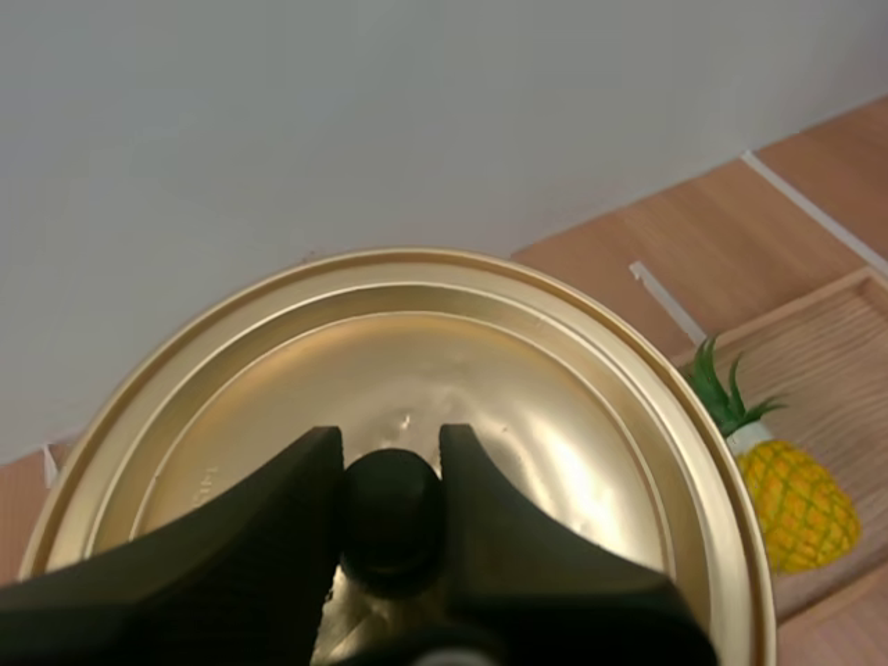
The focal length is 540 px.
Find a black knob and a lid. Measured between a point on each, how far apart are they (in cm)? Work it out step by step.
Black knob: pixel (393, 496), depth ~ 11.4 cm
Lid: pixel (386, 346), depth ~ 17.8 cm
Offset across the image ~ 3.1 cm
Depth offset = 17.8 - 11.4 = 6.4 cm
Distance = sqrt(offset across the image**2 + depth offset**2) = sqrt(3.1**2 + 6.4**2) = 7.1 cm
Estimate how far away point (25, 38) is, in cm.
20.4
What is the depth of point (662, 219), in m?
0.46
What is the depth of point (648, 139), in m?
0.42
